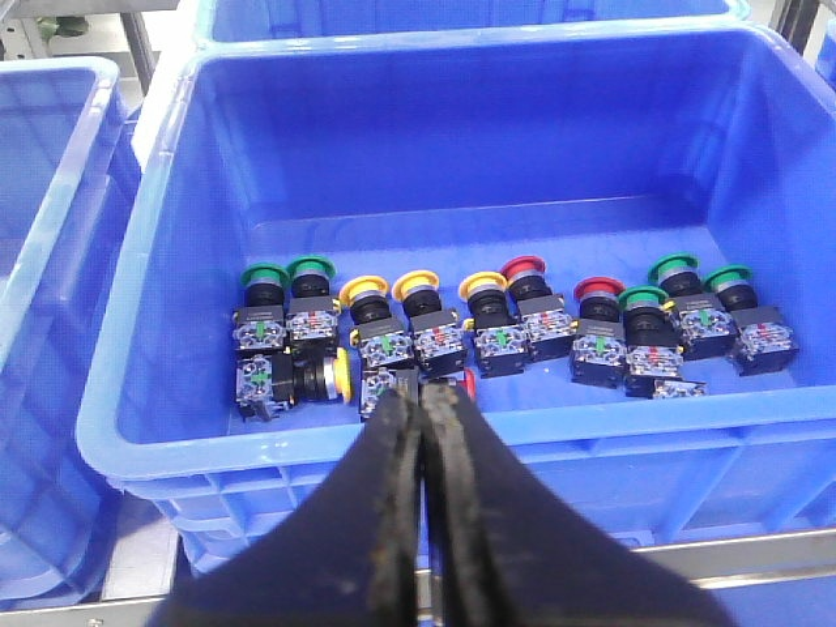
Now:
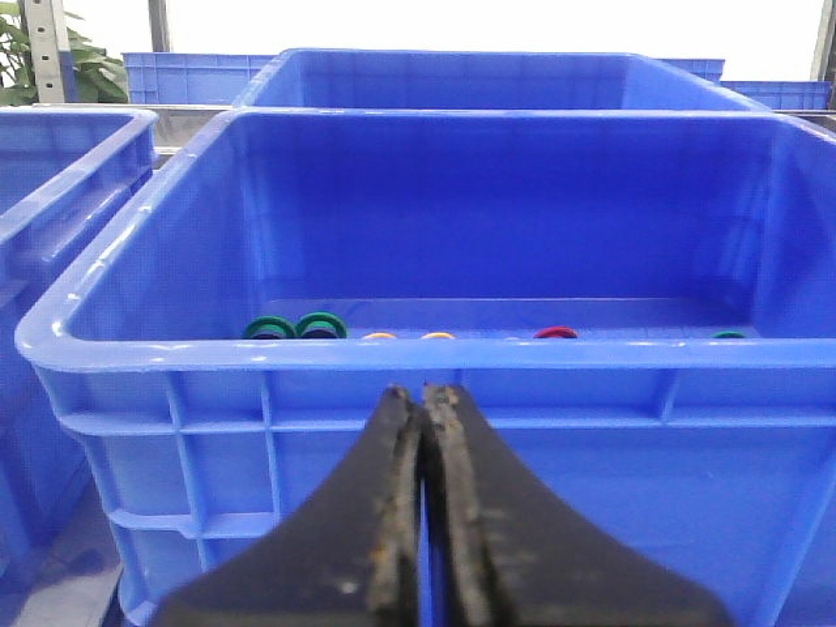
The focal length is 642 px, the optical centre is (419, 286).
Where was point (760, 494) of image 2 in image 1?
[668, 475]
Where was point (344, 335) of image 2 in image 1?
[333, 274]
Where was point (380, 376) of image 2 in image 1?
hidden
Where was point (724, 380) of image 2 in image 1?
[639, 433]
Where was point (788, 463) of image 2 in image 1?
[689, 461]
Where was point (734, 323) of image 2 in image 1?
[690, 222]
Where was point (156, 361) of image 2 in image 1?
[196, 462]
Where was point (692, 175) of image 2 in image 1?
[663, 88]
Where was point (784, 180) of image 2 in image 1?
[750, 96]
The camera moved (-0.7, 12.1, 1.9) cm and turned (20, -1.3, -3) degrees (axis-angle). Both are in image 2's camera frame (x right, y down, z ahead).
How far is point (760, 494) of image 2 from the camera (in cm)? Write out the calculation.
In image 1: (668, 475)
Lens distortion: small
Corrected for the turn = (668, 475) rotated by (-20, 1.3, 3) degrees = (717, 781)
Parallax in y = 781 - 494 = 287 px
Pixels from centre = 781 - 286 = 495 px
Depth = (focal length * move down - pixels from centre * move ahead) / parallax = (642 * 12.1 - 495 * 1.9) / 287 = (7768.2 - 940.5) / 287 = 6827.7 / 287 = 23.8 cm
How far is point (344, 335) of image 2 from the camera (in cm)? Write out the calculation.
In image 1: (333, 274)
Lens distortion: small
Corrected for the turn = (333, 274) rotated by (-20, 1.3, 3) degrees = (338, 501)
Parallax in y = 501 - 335 = 166 px
Pixels from centre = 501 - 286 = 215 px
Depth = (focal length * move down - pixels from centre * move ahead) / parallax = (642 * 12.1 - 215 * 1.9) / 166 = (7768.2 - 408.5) / 166 = 7359.7 / 166 = 44.3 cm
